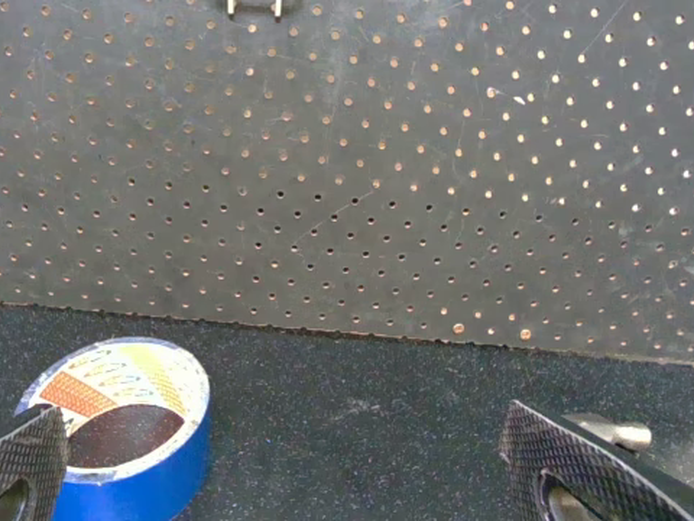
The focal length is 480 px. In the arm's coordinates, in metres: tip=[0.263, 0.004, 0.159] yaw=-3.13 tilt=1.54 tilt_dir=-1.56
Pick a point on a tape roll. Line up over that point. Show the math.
Tape roll: pixel (129, 388)
Where the gripper would land: below the picture
Offset right in the picture ≈ -0.084 m
Offset up in the picture ≈ 0.133 m
Picture right, in the arm's axes = (cos(yaw), sin(yaw)) = (cos(-3.13), sin(-3.13)) = (-1.000, -0.012)
Picture up, in the arm's axes = (-sin(yaw), cos(yaw)) = (0.012, -1.000)
Move = offset right × picture right + offset up × picture up = -0.084 × (-1.000, -0.012) + 0.133 × (0.012, -1.000) = (0.086, -0.132) m
Target = tip + move = (0.263, 0.004) + (0.086, -0.132) = (0.349, -0.128) m
Length of the move = √(0.086² + (-0.132)²) = 0.158 m
Already lined up (within 0.02 m)? 0.158 ≥ 0.02, so no
